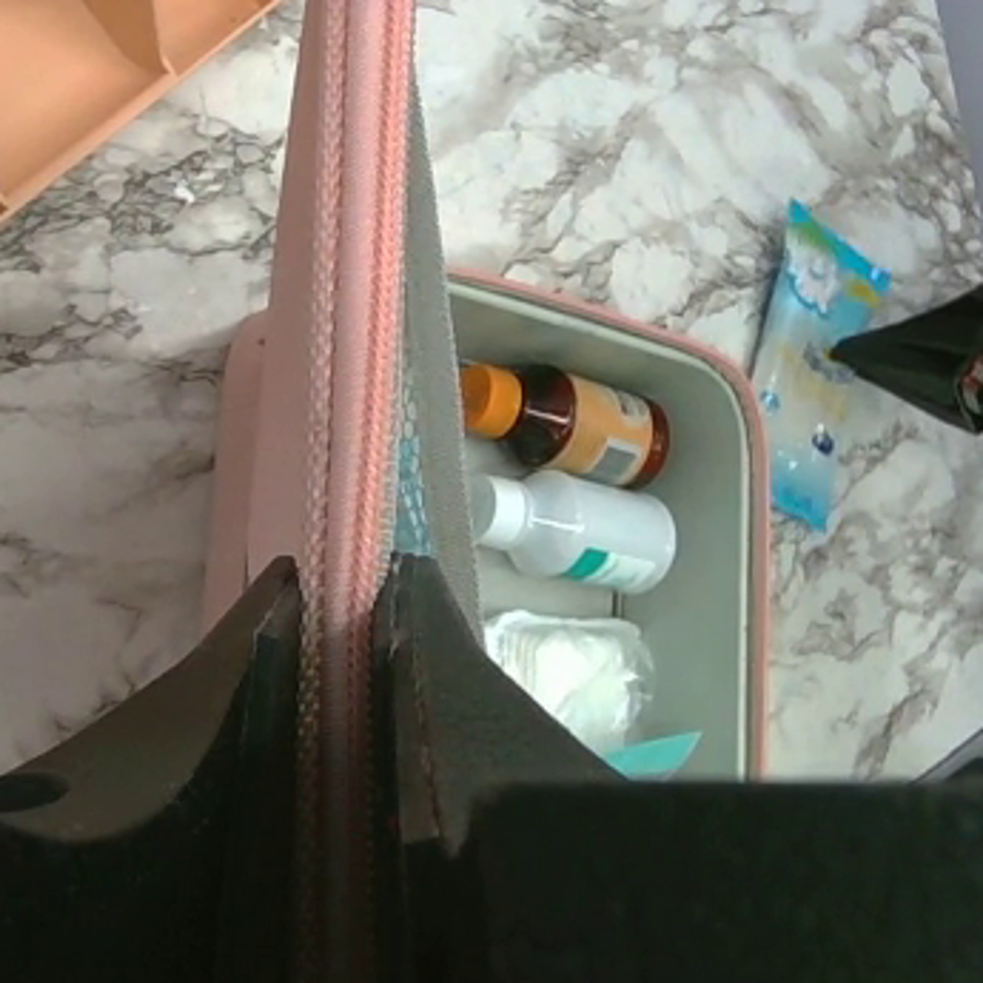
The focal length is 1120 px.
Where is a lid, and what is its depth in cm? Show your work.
Pixel: (488, 386)
Endpoints: (488, 367), (497, 437)
Size in pixels = sqrt((497 - 488)^2 + (437 - 367)^2) = 71 px
True size ≈ 2.9 cm
Distance from the camera = focal length * true size / size in pixels = 1120 * 2.9 / 71 = 45.7 cm
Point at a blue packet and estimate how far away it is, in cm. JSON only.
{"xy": [830, 292], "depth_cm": 67.7}
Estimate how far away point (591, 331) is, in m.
0.448
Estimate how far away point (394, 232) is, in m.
0.133
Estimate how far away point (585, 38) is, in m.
0.574
